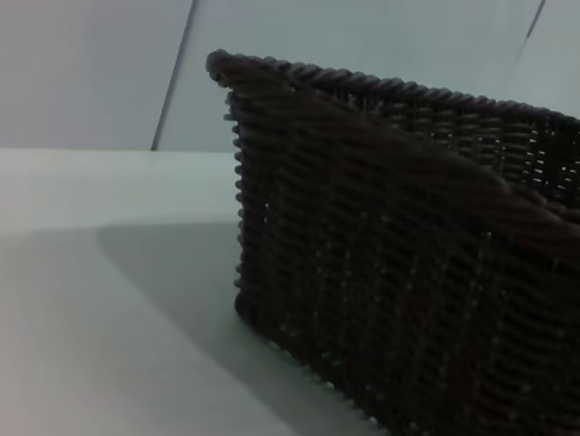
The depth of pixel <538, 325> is 28.7 cm.
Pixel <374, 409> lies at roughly 35.0 cm from the camera.
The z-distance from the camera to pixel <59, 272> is 38.9 cm.
